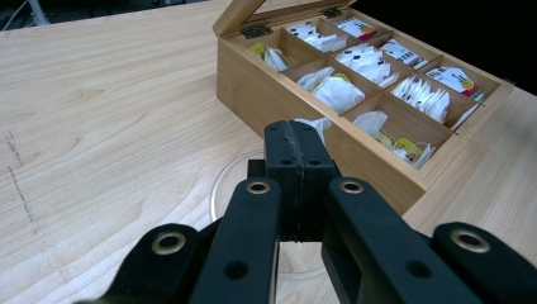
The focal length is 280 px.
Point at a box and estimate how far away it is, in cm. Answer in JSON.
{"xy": [260, 91], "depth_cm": 26.0}
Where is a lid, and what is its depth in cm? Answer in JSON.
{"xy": [247, 13], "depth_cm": 25.2}
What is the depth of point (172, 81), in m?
0.337
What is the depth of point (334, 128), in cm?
21.1
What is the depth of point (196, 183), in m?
0.243
